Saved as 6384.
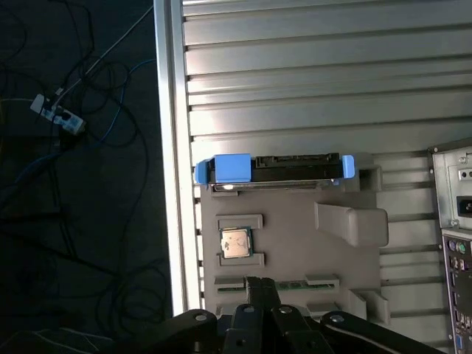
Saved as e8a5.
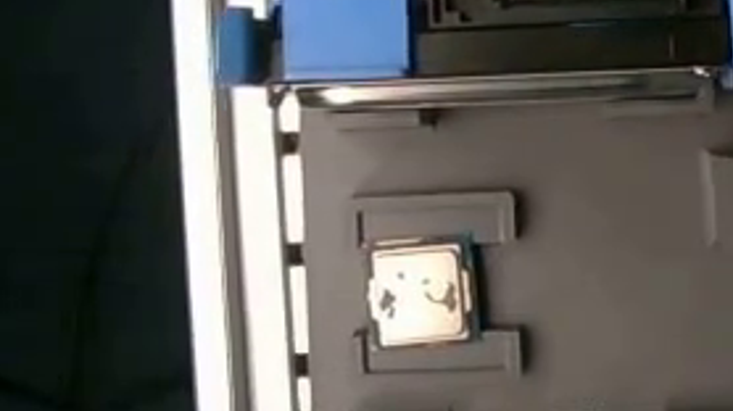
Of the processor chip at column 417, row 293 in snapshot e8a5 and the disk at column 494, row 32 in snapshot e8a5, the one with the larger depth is the processor chip.
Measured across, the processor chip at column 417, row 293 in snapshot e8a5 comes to 37 mm.
